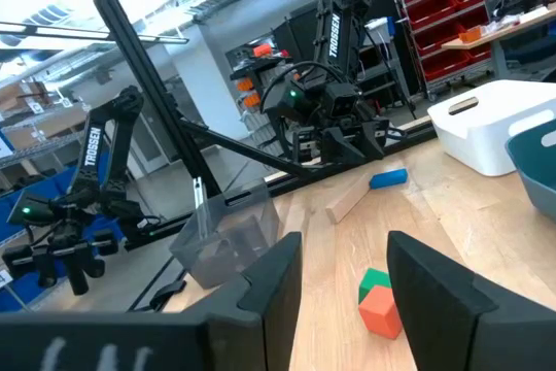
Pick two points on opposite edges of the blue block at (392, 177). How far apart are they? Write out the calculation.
Physical span ≈ 6.3 cm
Endpoints: (370, 183), (406, 175)
Span in pixels = √((406 - 370)² + (183 - 175)²) = 37 px
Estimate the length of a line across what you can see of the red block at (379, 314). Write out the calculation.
Physical span ≈ 4.2 cm
Endpoints: (372, 289), (386, 337)
Span in pixels = √((386 - 372)² + (337 - 289)²) = 50 px
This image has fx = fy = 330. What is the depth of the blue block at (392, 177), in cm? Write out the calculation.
Distance from the camera = focal length · physical span / span in pixels = 330 · 6.3 / 37 = 56.2 cm
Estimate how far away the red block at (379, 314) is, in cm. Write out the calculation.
Distance from the camera = focal length · physical span / span in pixels = 330 · 4.2 / 50 = 27.7 cm
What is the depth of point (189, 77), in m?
4.621
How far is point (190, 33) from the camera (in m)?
4.433
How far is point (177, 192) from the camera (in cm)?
430.7
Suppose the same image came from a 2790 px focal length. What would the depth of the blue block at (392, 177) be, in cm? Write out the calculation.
Distance from the camera = focal length · physical span / span in pixels = 2790 · 6.3 / 37 = 475.1 cm
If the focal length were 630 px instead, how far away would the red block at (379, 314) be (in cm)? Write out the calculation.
Distance from the camera = focal length · physical span / span in pixels = 630 · 4.2 / 50 = 52.9 cm
